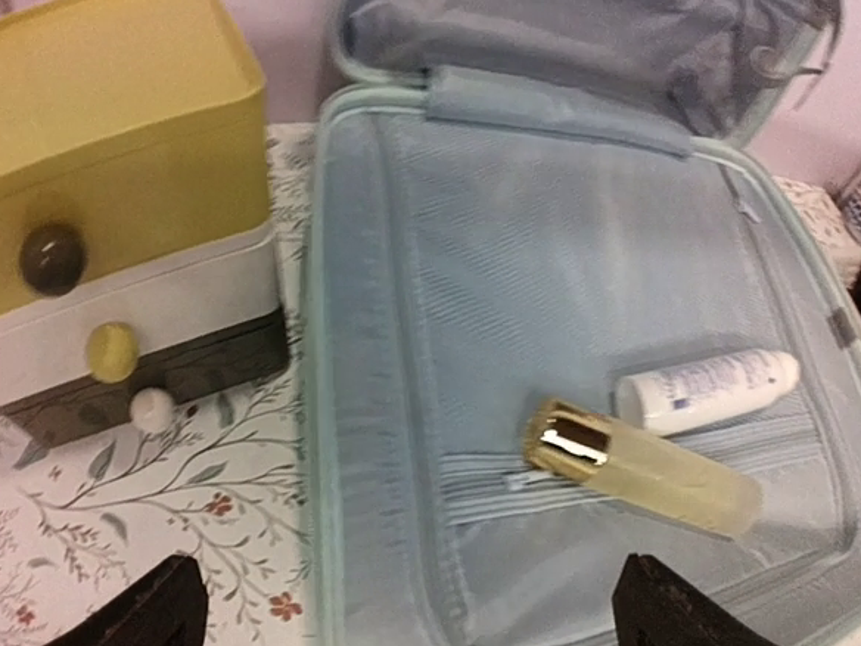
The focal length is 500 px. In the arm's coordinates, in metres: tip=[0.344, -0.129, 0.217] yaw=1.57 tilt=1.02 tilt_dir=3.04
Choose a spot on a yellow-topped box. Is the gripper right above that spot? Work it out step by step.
Yellow-topped box: at (105, 106)
Going straight down, the gripper lands at: (370, 604)
Offset right in the picture ≈ -0.120 m
Offset up in the picture ≈ 0.154 m
Picture right, in the arm's axes = (cos(yaw), sin(yaw)) = (cos(1.57), sin(1.57)) = (0.001, 1.000)
Picture up, in the arm's axes = (-sin(yaw), cos(yaw)) = (-1.000, 0.001)
Move = offset right × picture right + offset up × picture up = -0.120 × (0.001, 1.000) + 0.154 × (-1.000, 0.001) = (-0.154, -0.120) m
Target = tip + move = (0.344, -0.129) + (-0.154, -0.120) = (0.190, -0.249) m
Length of the move = √((-0.154)² + (-0.120)²) = 0.195 m
Lined up (within 0.02 m)? 0.195 ≥ 0.02, so no
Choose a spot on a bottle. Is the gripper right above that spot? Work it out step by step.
Bottle: at (674, 400)
Going straight down, the gripper lands at: (370, 604)
Offset right in the picture ≈ 0.186 m
Offset up in the picture ≈ 0.110 m
Picture right, in the arm's axes = (cos(yaw), sin(yaw)) = (cos(1.57), sin(1.57)) = (0.001, 1.000)
Picture up, in the arm's axes = (-sin(yaw), cos(yaw)) = (-1.000, 0.001)
Move = offset right × picture right + offset up × picture up = 0.186 × (0.001, 1.000) + 0.110 × (-1.000, 0.001) = (-0.110, 0.186) m
Target = tip + move = (0.344, -0.129) + (-0.110, 0.186) = (0.234, 0.057) m
Length of the move = √((-0.110)² + 0.186²) = 0.216 m
Lined up (within 0.02 m)? 0.216 ≥ 0.02, so no
